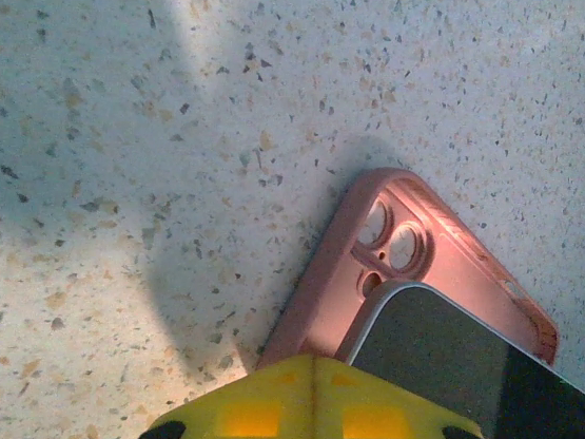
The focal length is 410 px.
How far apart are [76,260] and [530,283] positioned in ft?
0.611

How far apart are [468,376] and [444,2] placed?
116 millimetres

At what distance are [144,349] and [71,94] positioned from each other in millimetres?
51

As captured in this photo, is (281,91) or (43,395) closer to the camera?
(43,395)

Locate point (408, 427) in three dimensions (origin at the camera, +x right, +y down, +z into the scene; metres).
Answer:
(0.018, 0.033, 0.063)

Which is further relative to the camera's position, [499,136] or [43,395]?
[499,136]

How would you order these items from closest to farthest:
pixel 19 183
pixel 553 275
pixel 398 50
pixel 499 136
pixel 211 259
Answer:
1. pixel 19 183
2. pixel 211 259
3. pixel 398 50
4. pixel 499 136
5. pixel 553 275

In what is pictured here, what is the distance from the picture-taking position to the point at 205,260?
9.2cm

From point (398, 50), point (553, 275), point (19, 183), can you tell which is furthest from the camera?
point (553, 275)

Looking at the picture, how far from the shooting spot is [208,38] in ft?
0.287

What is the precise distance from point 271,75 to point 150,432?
3.01 inches

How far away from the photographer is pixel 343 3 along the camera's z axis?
0.107 m

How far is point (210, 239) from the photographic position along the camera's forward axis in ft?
0.302

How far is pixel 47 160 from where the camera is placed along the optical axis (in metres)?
0.073

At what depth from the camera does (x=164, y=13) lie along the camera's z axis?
0.082m

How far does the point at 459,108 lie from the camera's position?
139 mm

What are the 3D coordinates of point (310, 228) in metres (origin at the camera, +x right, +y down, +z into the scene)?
(0.005, 0.002, 0.108)

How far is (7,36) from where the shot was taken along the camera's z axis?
0.225 ft

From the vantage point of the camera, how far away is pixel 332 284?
112 mm

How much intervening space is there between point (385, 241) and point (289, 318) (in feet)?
0.130

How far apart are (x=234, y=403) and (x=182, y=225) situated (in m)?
0.038

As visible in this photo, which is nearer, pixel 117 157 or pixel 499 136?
pixel 117 157

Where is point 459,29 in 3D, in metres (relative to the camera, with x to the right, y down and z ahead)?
(0.055, -0.063, 0.135)
